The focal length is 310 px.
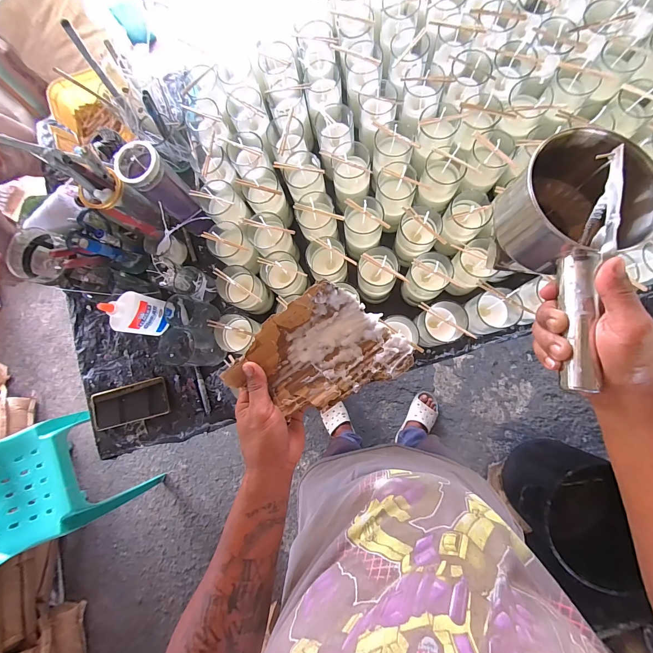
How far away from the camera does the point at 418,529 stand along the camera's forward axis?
12.07 inches

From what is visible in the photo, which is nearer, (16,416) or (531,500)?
(531,500)

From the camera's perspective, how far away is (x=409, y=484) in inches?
14.65

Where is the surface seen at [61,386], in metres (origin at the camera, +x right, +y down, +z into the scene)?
(-1.130, 0.255, 1.325)

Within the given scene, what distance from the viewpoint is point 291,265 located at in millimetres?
559

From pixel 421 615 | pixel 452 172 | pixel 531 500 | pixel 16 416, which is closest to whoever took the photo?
pixel 421 615

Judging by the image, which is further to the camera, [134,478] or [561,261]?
[134,478]

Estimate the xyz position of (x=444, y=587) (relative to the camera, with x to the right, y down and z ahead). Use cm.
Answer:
(9.4, 20.7, 24.9)

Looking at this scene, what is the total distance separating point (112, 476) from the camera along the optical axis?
127.1cm

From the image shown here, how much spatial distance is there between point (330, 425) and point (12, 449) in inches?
40.24

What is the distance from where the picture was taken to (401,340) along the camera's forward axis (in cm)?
34.3

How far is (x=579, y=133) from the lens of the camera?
0.934 feet

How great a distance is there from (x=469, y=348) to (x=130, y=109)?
2.618ft

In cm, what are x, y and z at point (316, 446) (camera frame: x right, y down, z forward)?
(-4.0, 47.8, 125.1)

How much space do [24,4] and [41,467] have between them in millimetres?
1778

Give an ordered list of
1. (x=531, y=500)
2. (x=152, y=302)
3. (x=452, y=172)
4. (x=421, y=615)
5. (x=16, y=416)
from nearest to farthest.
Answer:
1. (x=421, y=615)
2. (x=452, y=172)
3. (x=152, y=302)
4. (x=531, y=500)
5. (x=16, y=416)

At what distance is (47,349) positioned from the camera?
4.378 ft

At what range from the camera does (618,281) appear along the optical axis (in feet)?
0.833

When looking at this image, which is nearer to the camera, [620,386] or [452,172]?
[620,386]

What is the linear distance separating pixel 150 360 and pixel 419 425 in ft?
3.008

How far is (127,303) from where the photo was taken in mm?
542

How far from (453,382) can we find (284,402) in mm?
1037

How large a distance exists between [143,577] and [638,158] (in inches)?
70.98
